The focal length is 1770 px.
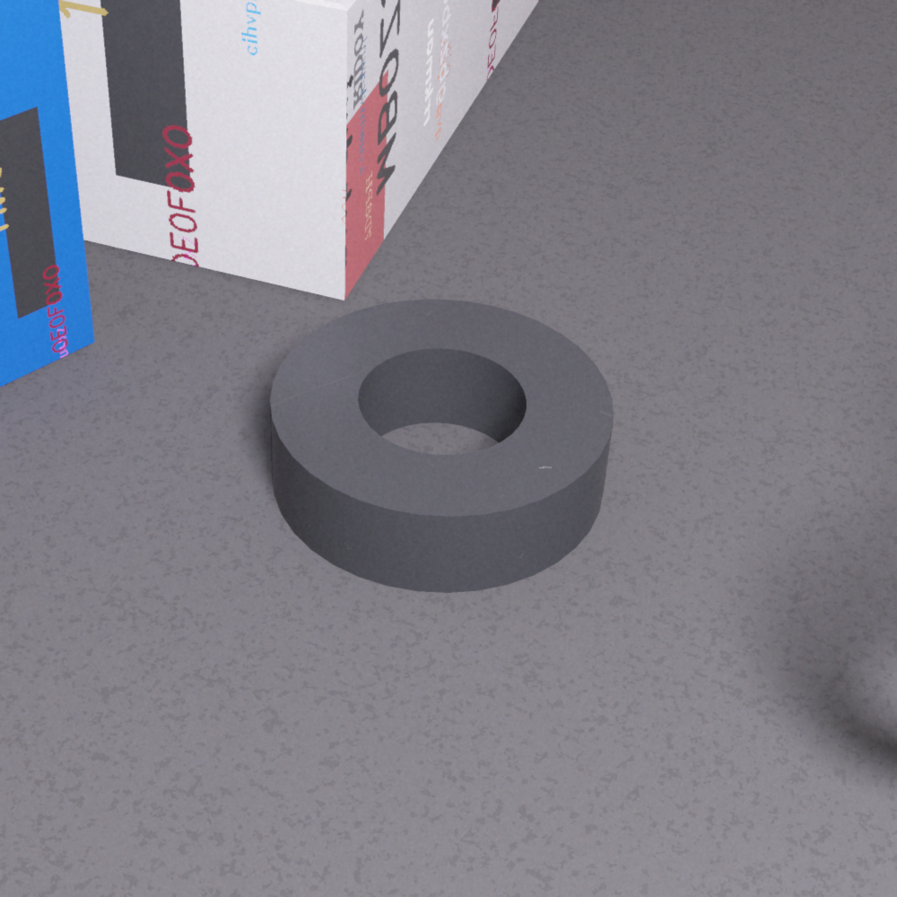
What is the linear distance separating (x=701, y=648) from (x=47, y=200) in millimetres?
152

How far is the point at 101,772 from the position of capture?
28.8 cm

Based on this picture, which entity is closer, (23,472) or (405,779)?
(405,779)

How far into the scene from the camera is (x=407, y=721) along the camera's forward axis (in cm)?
29.9

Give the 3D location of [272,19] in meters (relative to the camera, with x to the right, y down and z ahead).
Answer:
(-0.035, -0.085, 0.350)

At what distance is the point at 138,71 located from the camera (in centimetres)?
36.8

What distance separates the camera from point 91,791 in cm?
28.5

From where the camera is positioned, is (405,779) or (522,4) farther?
(522,4)

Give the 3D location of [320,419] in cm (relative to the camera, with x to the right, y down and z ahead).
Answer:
(-2.4, -0.5, 32.9)

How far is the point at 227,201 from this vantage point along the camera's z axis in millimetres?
382

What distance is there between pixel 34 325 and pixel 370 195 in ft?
0.260

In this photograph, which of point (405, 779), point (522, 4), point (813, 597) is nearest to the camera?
point (405, 779)

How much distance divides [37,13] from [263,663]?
0.408 ft

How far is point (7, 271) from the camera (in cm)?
34.6

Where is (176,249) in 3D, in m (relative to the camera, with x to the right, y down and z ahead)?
(-0.061, -0.044, 0.395)

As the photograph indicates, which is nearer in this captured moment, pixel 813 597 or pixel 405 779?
pixel 405 779

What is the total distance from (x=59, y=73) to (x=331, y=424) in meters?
0.083

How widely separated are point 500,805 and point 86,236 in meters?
0.180

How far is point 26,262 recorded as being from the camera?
34.8cm

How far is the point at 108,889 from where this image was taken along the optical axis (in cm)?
27.1

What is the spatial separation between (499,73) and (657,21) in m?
0.057

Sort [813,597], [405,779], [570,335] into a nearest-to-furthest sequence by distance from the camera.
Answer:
[405,779] < [813,597] < [570,335]

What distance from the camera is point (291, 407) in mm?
331
